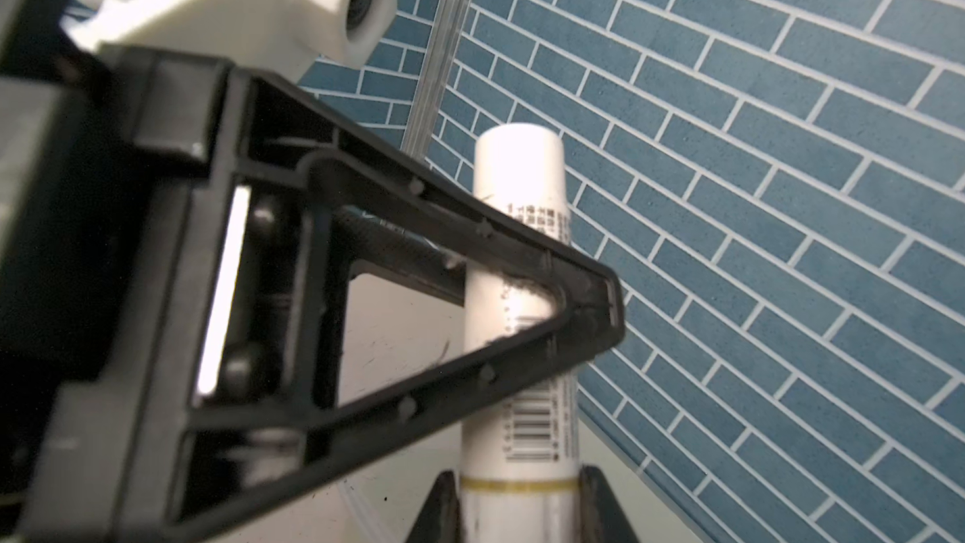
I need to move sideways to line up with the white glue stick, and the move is 0.3 cm right.
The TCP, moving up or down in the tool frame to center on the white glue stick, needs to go 1.5 cm up.
